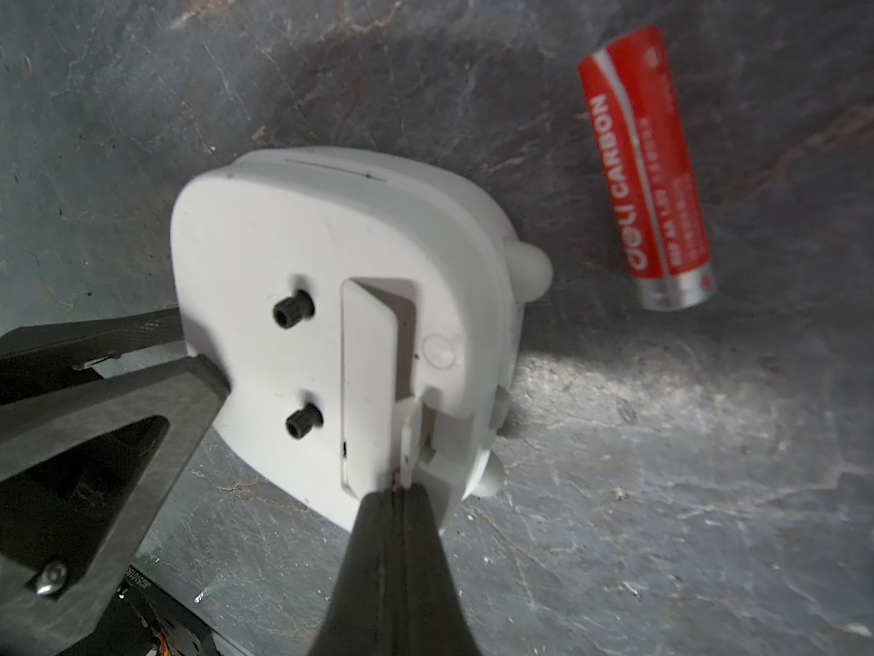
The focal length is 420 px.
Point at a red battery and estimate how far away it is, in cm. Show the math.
Location: (647, 170)
Edge pixels: (617, 39), (678, 309)
Apparent span = sqrt((678 - 617)**2 + (309 - 39)**2) = 277 px
Real span ~ 4.7 cm
Depth = focal length * real span / apparent span = 420 * 4.7 / 277 = 7.1 cm
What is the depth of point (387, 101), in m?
0.110
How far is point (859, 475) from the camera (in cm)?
8.6
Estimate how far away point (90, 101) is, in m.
0.175
